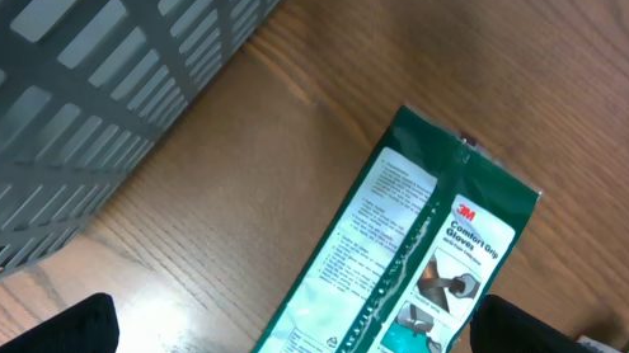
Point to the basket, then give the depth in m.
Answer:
(36, 95), 0.119 m

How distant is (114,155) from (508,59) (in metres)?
0.326

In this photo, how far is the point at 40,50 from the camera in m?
0.104

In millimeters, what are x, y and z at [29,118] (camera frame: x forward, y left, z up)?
(123, 89, 18)

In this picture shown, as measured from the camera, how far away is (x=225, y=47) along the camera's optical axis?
10.04 inches

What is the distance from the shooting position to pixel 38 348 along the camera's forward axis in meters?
0.066

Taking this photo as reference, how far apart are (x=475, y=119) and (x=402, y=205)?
3.94 inches

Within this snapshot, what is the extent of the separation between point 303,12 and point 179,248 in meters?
0.220

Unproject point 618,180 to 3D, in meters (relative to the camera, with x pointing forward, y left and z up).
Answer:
(0.367, -0.261, -0.004)

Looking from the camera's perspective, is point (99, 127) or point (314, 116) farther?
point (314, 116)

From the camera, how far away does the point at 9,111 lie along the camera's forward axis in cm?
11.6

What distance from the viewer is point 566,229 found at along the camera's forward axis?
0.358 metres

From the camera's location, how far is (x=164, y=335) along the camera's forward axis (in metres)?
0.315

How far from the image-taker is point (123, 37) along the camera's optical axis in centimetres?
13.7

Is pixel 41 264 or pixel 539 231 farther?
pixel 539 231

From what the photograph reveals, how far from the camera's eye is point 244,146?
33.3cm

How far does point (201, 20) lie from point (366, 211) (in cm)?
19.9

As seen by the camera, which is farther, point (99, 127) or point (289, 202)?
point (289, 202)
